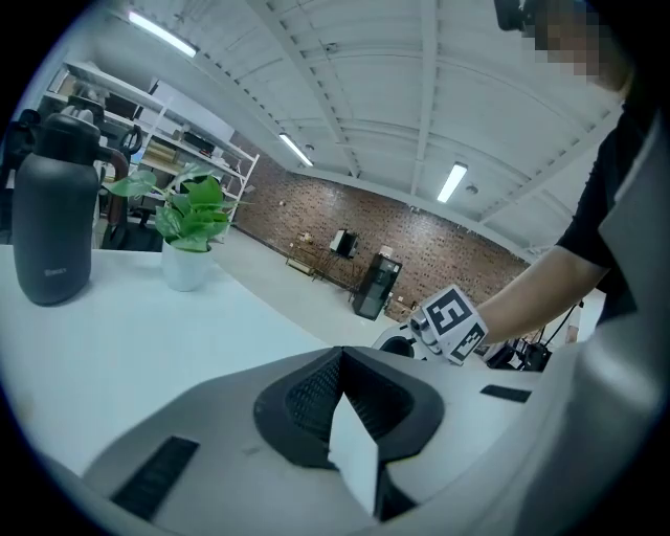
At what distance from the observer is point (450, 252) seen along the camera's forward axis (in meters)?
3.071

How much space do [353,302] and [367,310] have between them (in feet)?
1.480

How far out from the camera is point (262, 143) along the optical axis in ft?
10.242

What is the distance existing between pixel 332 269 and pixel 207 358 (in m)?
3.624

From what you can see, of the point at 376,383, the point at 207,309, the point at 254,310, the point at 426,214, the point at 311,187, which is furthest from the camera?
the point at 311,187

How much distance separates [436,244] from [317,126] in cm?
349.0

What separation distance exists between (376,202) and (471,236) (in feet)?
7.835

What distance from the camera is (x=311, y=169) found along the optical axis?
4058 millimetres

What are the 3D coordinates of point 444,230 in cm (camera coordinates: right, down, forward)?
(243.1, -77.7, 314.1)

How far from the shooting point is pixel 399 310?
315.9 cm

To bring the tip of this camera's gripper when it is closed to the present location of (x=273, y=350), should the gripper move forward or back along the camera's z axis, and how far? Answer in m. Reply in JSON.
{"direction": "forward", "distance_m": 0.116}

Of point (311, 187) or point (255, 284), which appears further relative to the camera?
point (311, 187)

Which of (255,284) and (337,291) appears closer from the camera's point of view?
(255,284)

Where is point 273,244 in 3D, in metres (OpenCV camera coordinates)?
(-1.792, -0.583, 4.262)

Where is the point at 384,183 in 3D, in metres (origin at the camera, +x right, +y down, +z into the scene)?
(1.157, -1.983, 3.510)

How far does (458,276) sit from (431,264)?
673 mm

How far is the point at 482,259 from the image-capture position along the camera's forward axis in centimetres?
283.2

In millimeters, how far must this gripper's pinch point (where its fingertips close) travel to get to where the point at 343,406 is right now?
153

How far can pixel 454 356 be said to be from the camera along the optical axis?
0.154 metres

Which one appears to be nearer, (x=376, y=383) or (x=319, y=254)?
(x=376, y=383)

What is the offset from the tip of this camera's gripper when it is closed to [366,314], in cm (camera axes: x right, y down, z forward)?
(49.9, 79.3, 248.4)

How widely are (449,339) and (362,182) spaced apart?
163.46 inches

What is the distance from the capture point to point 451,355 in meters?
0.151

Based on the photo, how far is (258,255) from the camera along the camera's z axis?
3.282 m

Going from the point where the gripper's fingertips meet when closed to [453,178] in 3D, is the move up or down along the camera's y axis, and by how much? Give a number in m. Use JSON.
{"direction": "up", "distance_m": 1.295}

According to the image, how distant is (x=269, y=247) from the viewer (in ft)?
14.289

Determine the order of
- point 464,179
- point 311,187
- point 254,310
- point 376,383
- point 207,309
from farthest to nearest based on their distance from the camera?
point 311,187 > point 464,179 > point 254,310 > point 207,309 > point 376,383
